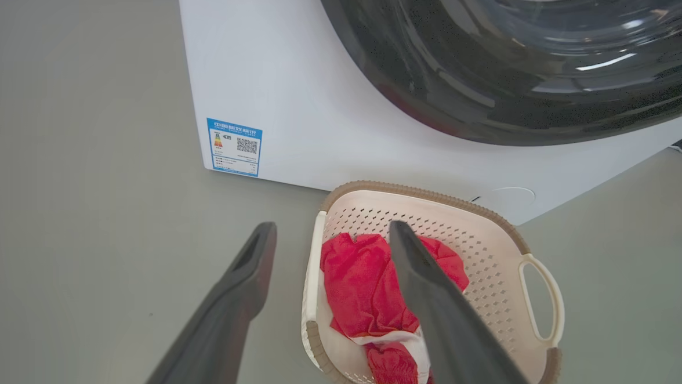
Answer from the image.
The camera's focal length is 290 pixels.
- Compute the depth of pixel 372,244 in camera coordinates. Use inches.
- 16.9 inches.
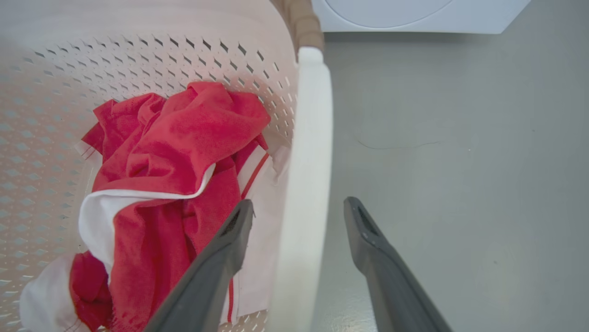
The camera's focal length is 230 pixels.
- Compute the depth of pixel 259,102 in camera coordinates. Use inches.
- 6.1 inches.
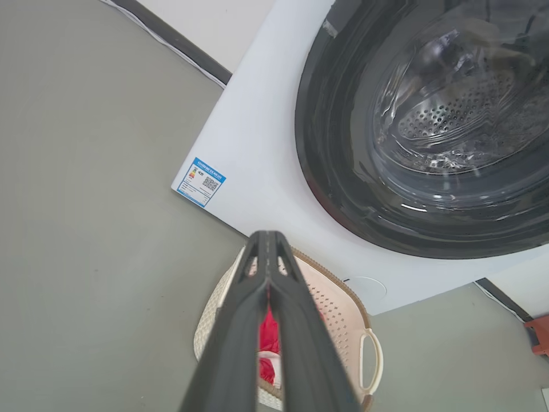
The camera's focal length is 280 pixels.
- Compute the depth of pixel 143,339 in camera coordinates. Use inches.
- 16.2 inches.
